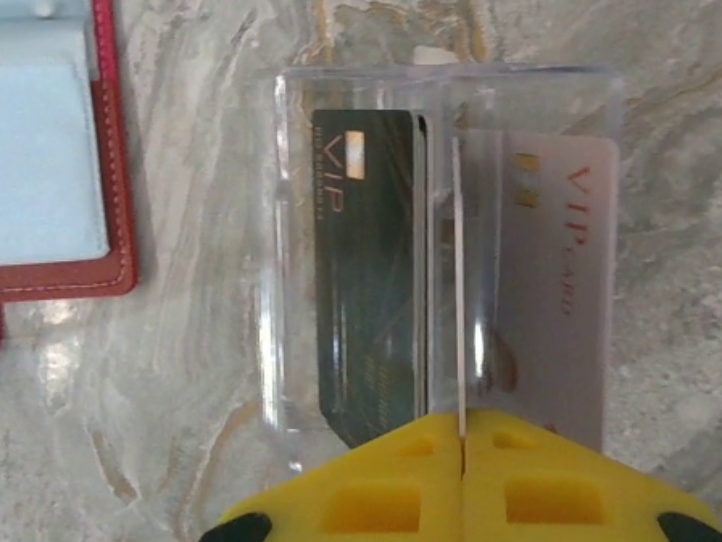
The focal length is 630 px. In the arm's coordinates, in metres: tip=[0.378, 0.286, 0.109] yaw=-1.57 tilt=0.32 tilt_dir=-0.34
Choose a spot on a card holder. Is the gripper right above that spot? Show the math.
Card holder: pixel (31, 168)
Going straight down, the gripper lands at: (419, 277)
Offset right in the picture ≈ -0.102 m
Offset up in the picture ≈ 0.035 m
Picture right, in the arm's axes = (cos(yaw), sin(yaw)) = (cos(-1.57), sin(-1.57)) = (0.001, -1.000)
Picture up, in the arm's axes = (-sin(yaw), cos(yaw)) = (1.000, 0.001)
Move = offset right * picture right + offset up * picture up = -0.102 * (0.001, -1.000) + 0.035 * (1.000, 0.001) = (0.035, 0.102) m
New position = tip + move = (0.378, 0.286) + (0.035, 0.102) = (0.413, 0.388) m
Length of the move = sqrt(0.035^2 + 0.102^2) = 0.108 m
Lined up (within 0.02 m)? 0.108 >= 0.02, so no
